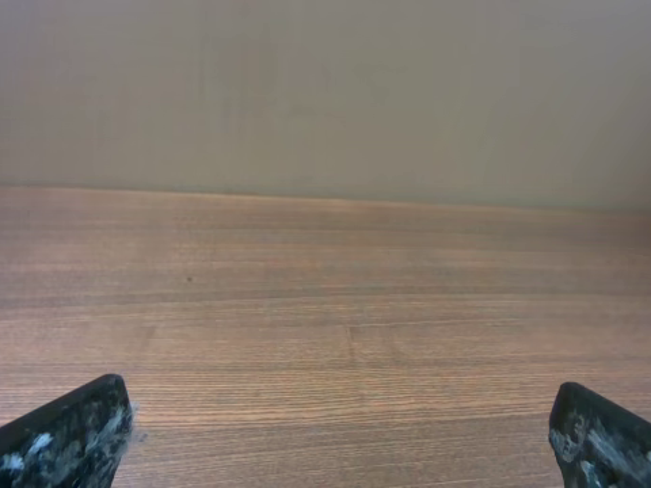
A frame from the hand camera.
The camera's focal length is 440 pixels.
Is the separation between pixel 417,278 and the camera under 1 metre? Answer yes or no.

yes

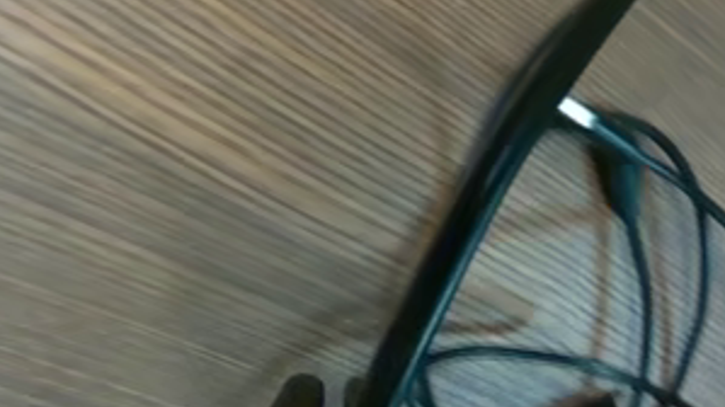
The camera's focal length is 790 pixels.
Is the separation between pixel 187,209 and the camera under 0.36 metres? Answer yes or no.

yes

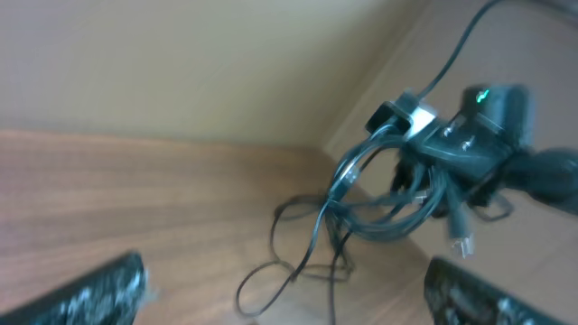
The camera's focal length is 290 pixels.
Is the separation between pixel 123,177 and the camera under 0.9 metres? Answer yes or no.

yes

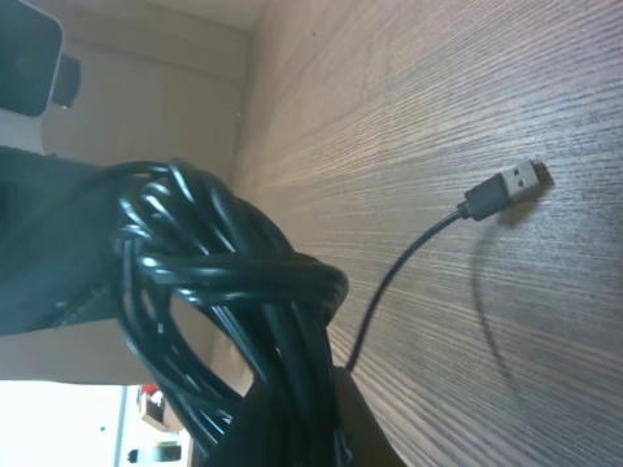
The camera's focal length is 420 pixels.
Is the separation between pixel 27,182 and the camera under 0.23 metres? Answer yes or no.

yes

